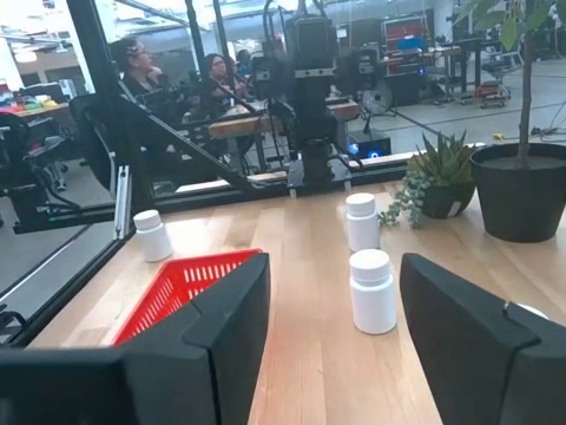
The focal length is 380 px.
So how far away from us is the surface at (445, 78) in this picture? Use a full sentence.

The camera sees the surface at (445, 78) at a depth of 4071 mm.

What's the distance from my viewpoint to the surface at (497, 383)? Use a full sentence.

The surface at (497, 383) has a depth from the camera of 61 mm.

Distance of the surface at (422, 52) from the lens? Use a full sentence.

In camera coordinates, the surface at (422, 52) has a depth of 3972 mm.

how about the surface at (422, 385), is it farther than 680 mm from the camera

No.

